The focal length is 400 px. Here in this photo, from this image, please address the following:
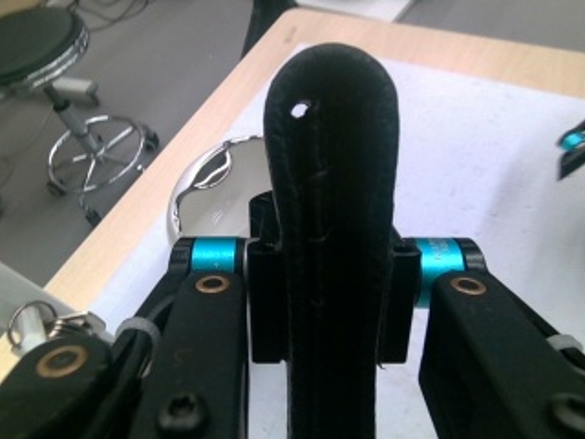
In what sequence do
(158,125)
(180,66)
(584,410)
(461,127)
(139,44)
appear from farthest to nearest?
(139,44) > (180,66) > (158,125) > (461,127) > (584,410)

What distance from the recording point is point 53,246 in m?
1.195

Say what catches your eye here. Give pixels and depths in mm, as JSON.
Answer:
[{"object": "bowl", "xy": [207, 192], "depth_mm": 294}]

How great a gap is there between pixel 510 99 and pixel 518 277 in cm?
22.6

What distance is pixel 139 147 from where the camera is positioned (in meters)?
1.288

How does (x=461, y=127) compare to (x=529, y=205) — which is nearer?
(x=529, y=205)

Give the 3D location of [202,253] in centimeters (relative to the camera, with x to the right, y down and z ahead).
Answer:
(-2.1, 0.8, 9.1)

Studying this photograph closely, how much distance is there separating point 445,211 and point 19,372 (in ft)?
1.245

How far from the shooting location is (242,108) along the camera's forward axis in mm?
521

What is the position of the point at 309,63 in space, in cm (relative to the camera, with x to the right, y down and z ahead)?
(0.3, -2.7, 6.8)

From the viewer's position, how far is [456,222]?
0.378 m

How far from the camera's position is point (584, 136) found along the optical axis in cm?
30.0

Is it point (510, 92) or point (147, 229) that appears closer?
point (147, 229)

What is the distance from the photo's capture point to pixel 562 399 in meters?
0.049

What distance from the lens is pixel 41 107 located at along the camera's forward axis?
5.205ft

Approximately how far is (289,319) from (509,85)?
0.496 metres

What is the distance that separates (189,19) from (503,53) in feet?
5.407

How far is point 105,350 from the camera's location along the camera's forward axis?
0.204 feet
